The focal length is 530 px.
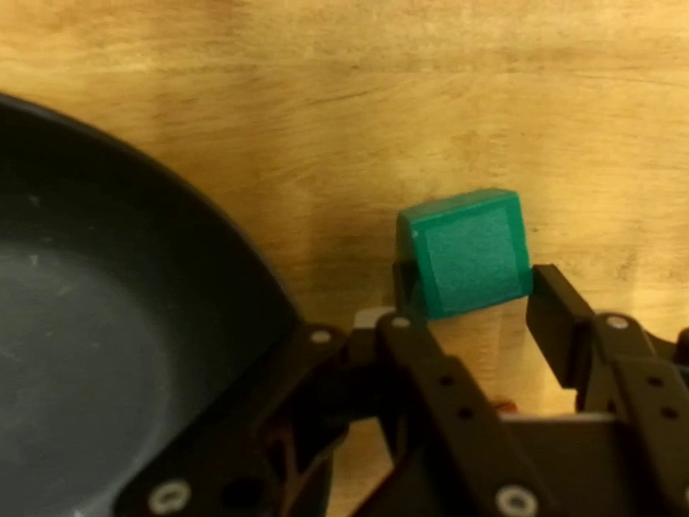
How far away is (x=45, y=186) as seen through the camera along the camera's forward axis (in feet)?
0.506

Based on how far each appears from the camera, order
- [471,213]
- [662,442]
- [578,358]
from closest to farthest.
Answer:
1. [662,442]
2. [578,358]
3. [471,213]

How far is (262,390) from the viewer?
0.100m

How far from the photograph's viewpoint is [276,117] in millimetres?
177

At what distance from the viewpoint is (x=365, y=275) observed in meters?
0.186

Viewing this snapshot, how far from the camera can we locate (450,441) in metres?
0.079

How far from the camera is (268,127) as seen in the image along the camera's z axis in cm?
17.7

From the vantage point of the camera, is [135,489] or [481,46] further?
[481,46]

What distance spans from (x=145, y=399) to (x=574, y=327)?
141 millimetres

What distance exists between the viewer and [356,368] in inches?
4.58

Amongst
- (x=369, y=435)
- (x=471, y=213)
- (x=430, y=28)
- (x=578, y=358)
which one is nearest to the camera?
(x=578, y=358)

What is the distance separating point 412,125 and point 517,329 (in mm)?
84

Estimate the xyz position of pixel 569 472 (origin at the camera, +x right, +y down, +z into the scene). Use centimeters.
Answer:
(3.6, 3.4, 8.1)

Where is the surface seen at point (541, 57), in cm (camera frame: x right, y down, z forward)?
(6.8, -6.9, 17.7)

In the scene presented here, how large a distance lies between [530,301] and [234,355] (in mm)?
97

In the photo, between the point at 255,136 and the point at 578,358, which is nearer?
the point at 578,358

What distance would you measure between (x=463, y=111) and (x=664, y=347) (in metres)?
0.099

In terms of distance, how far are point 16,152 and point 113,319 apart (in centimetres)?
6.1

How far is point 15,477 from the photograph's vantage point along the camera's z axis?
188 millimetres

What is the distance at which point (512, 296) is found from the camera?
15.7cm

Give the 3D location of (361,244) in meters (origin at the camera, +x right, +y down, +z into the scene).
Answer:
(0.006, -0.005, 0.184)

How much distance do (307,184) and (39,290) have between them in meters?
0.092

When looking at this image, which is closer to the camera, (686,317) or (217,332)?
(217,332)
